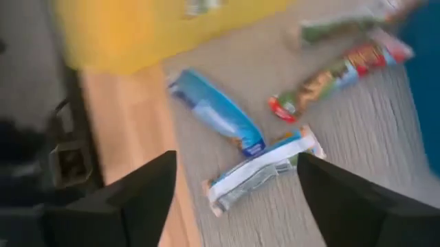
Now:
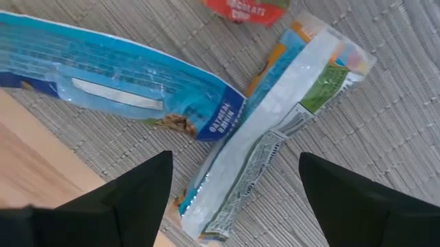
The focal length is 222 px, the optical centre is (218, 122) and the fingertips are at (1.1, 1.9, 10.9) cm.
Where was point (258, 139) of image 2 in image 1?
[264, 166]
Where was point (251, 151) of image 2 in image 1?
[259, 170]
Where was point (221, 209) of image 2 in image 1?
[232, 191]
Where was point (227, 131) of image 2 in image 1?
[254, 155]
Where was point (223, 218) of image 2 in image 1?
[231, 196]
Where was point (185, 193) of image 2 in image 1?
[219, 176]
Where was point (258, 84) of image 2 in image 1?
[274, 143]
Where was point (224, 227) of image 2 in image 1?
[228, 202]
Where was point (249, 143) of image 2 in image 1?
[260, 165]
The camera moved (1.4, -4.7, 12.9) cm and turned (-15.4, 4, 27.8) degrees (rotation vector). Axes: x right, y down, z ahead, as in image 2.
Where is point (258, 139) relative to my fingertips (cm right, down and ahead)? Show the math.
Match in image 1: (264, 166)
Lens distortion: small
Without the rotation = (264, 166) rotated by (15.4, -4, -27.8) degrees = (249, 85)
Disparity in y = 85 - 139 = -54 px
Pixels from centre = 85 - 122 = -37 px
Depth = (focal length × move down - pixels from centre × move ahead) / disparity = (222 × (-4.7) - (-37) × 12.9) / (-54) = (-1043.4 - (-477.3)) / (-54) = -566.1 / (-54) = 10.5 cm
Right of the camera = (x - centre x) × depth / focal length = (258 - 218) × 10.5 / 222 = 1.9 cm
Down from the camera = (y - centre y) × depth / focal length = (139 - 122) × 10.5 / 222 = 0.8 cm
From the fingertips = (right, down, depth) - fingertips = (1.9, 0.8, 10.5) - (1.1, 1.9, 10.9) = (0.8, -1.1, -0.4) cm
Between the fingers? maybe
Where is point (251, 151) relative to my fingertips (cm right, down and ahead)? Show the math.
Match in image 1: (259, 170)
Lens distortion: small
Without the rotation = (259, 170) rotated by (15.4, -4, -27.8) degrees = (246, 91)
Disparity in y = 91 - 151 = -60 px
Pixels from centre = 91 - 122 = -31 px
Depth = (focal length × move down - pixels from centre × move ahead) / disparity = (222 × (-4.7) - (-31) × 12.9) / (-60) = (-1043.4 - (-399.9)) / (-60) = -643.5 / (-60) = 10.7 cm
Right of the camera = (x - centre x) × depth / focal length = (251 - 218) × 10.7 / 222 = 1.6 cm
Down from the camera = (y - centre y) × depth / focal length = (151 - 122) × 10.7 / 222 = 1.4 cm
From the fingertips = (right, down, depth) - fingertips = (1.6, 1.4, 10.7) - (1.1, 1.9, 10.9) = (0.5, -0.5, -0.2) cm
Between the fingers? yes
